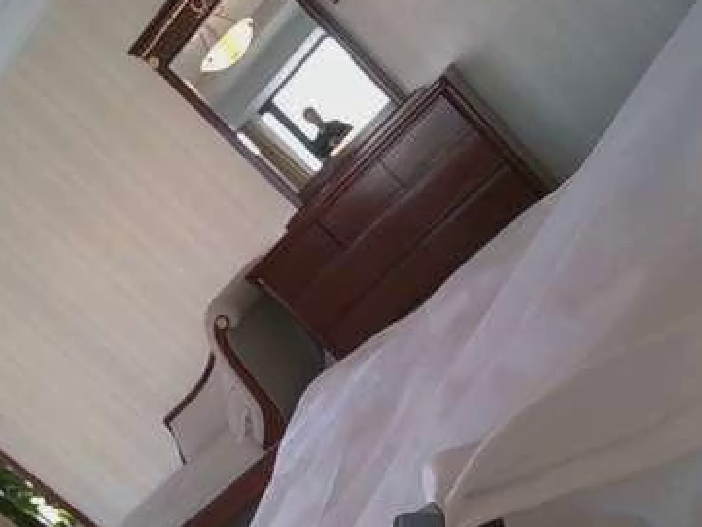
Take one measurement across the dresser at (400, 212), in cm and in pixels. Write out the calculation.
Real span ~ 110.0 cm
Edges: (289, 310), (497, 128)
Span in pixels = sqrt((497 - 289)**2 + (310 - 128)**2) = 276 px
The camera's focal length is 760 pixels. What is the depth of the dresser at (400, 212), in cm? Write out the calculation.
Distance = focal length * real span / span in pixels = 760 * 110.0 / 276 = 302.9 cm
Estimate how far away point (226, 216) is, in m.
3.474
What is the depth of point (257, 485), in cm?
177.8
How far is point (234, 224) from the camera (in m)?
3.484
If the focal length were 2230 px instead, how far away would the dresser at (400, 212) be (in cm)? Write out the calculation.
Distance = focal length * real span / span in pixels = 2230 * 110.0 / 276 = 888.8 cm
